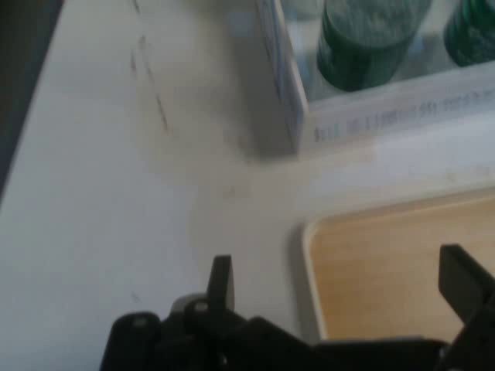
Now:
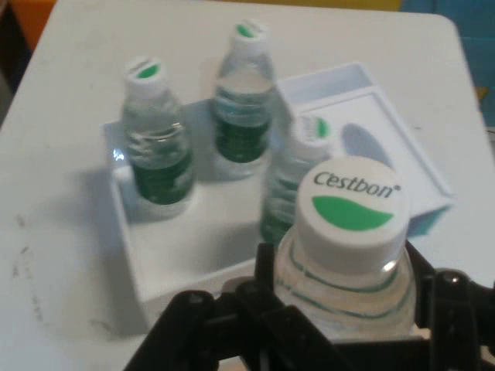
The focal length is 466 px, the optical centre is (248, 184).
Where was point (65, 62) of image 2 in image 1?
out of view
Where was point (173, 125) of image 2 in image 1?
out of view
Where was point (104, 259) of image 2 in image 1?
[238, 62]
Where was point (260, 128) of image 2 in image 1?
out of view
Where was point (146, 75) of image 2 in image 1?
out of view
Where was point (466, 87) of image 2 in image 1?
out of view
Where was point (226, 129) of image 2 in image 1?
out of view
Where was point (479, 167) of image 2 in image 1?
out of view
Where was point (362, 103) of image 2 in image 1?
out of view
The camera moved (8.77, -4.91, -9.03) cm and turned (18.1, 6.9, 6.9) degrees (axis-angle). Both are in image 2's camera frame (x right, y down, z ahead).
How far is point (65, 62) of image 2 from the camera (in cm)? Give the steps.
Same point in image 1: out of view, so can't triangulate
Depth ≈ 68.2 cm
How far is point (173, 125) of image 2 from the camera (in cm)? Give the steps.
Same point in image 1: out of view, so can't triangulate
Depth ≈ 41.4 cm
